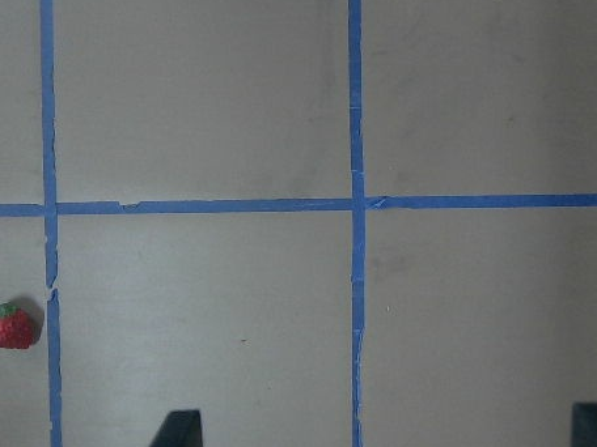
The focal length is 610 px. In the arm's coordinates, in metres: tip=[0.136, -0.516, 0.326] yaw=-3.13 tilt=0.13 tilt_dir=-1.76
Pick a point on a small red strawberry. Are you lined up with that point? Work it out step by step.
Small red strawberry: at (8, 326)
Going straight down, the gripper lands at: (346, 285)
Error right in the image ≈ -0.259 m
Error up in the image ≈ -0.022 m
Image right, in the arm's axes = (cos(yaw), sin(yaw)) = (cos(-3.13), sin(-3.13)) = (-1.000, -0.012)
Image up, in the arm's axes = (-sin(yaw), cos(yaw)) = (0.012, -1.000)
Move = error right * image right + error up * image up = -0.259 * (-1.000, -0.012) + (-0.022) * (0.012, -1.000) = (0.259, 0.025) m
New position = tip + move = (0.136, -0.516) + (0.259, 0.025) = (0.395, -0.491) m
Distance to move = sqrt(0.259^2 + 0.025^2) = 0.260 m
Lined up (within 0.02 m)? 0.260 >= 0.02, so no
